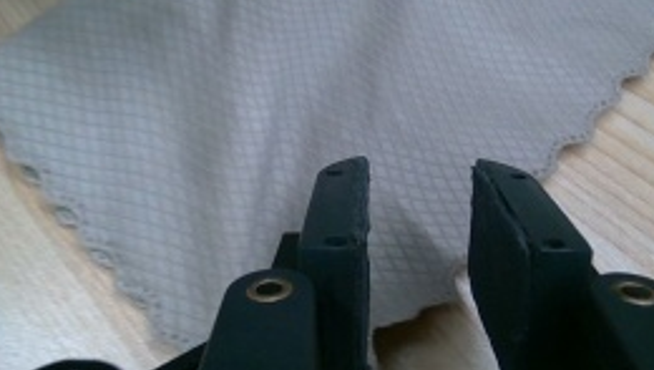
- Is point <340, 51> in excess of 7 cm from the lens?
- yes
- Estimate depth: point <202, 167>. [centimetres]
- 13.1 cm
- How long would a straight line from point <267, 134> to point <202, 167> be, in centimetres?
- 1.7 cm
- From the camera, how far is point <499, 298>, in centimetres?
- 8.0 cm
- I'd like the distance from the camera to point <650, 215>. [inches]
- 4.8 in
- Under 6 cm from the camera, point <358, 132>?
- no
